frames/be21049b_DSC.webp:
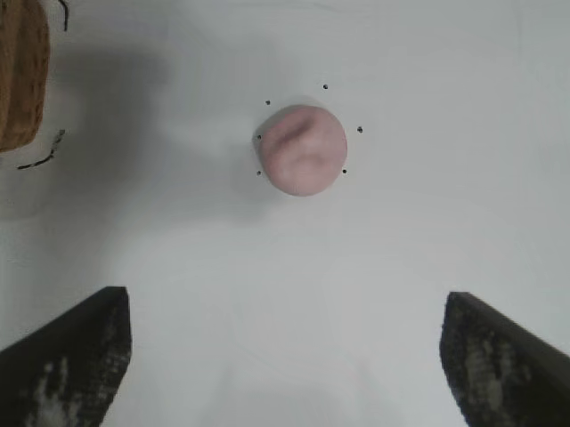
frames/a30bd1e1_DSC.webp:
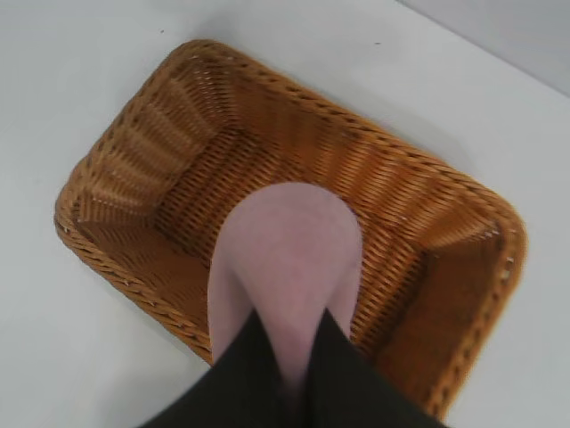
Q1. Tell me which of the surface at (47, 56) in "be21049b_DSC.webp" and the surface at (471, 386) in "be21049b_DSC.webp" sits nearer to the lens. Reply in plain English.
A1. From the camera's viewpoint, the closer of the surface at (47, 56) in "be21049b_DSC.webp" and the surface at (471, 386) in "be21049b_DSC.webp" is the surface at (471, 386) in "be21049b_DSC.webp".

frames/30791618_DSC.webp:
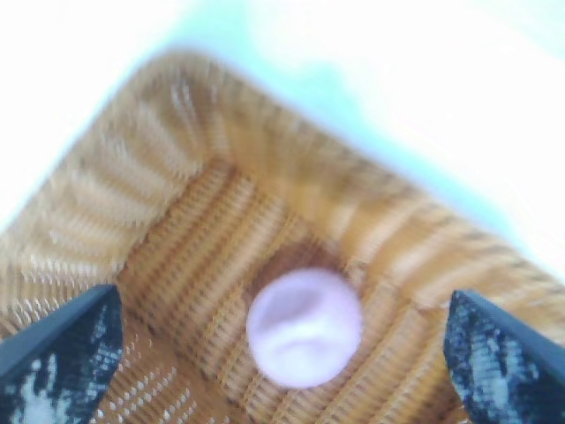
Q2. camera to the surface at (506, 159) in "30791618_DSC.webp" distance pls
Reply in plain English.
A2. Looking through the camera, the surface at (506, 159) in "30791618_DSC.webp" is about 329 millimeters away.

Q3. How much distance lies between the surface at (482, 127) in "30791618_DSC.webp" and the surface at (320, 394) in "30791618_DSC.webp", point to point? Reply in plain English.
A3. The vector from the surface at (482, 127) in "30791618_DSC.webp" to the surface at (320, 394) in "30791618_DSC.webp" has a length of 220 millimeters.

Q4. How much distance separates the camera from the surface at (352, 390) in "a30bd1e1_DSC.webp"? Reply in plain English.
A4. The photo places the surface at (352, 390) in "a30bd1e1_DSC.webp" at a depth of 75 millimeters.

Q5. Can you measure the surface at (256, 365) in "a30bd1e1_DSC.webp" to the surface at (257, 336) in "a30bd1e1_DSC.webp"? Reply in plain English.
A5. distance from the surface at (256, 365) in "a30bd1e1_DSC.webp" to the surface at (257, 336) in "a30bd1e1_DSC.webp" is roughly 11 millimeters

